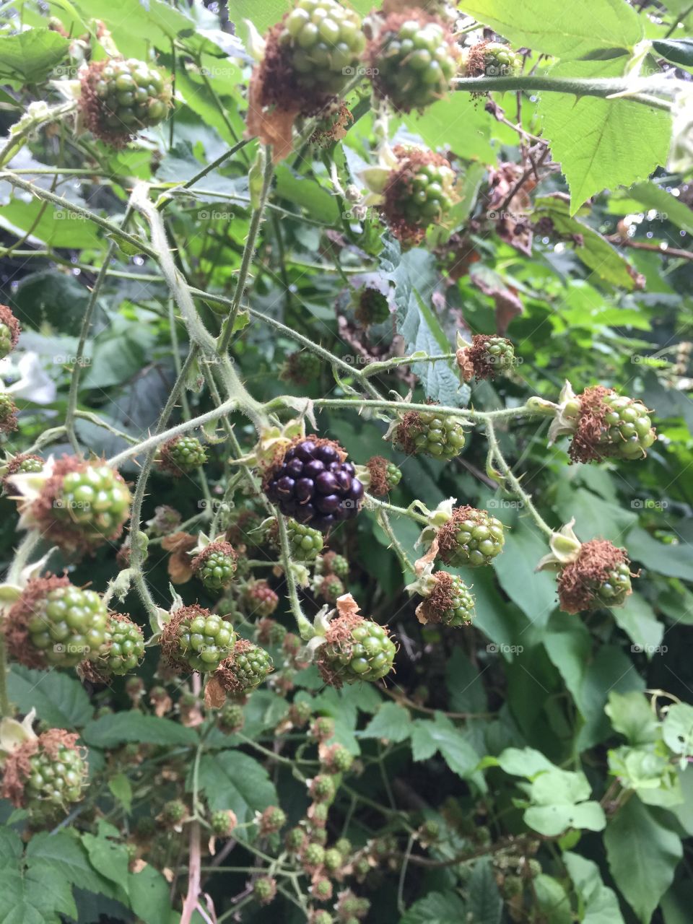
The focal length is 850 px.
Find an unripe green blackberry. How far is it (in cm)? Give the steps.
Pixel: (413, 60)
Opposite edges: (406, 111), (419, 11)
Apparent size = sqrt((419 - 406)**2 + (111 - 11)**2) = 101 px
Physical size ~ 1.7 cm
Distance = focal length * physical size / apparent size = 850 * 1.7 / 101 = 14.3 cm
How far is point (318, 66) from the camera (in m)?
0.138
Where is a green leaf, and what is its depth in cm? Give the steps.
Pixel: (601, 133)
Opposite edges: (576, 7), (627, 185)
Apparent size = sqrt((627 - 576)**2 + (185 - 7)**2) = 185 px
Physical size ~ 4.7 cm
Distance = focal length * physical size / apparent size = 850 * 4.7 / 185 = 21.6 cm
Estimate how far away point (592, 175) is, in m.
0.225
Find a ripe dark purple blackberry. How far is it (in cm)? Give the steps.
Pixel: (315, 484)
Opposite edges: (276, 462), (359, 509)
Apparent size = sqrt((359 - 276)**2 + (509 - 462)**2) = 95 px
Physical size ~ 1.7 cm
Distance = focal length * physical size / apparent size = 850 * 1.7 / 95 = 15.2 cm
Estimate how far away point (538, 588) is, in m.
0.292
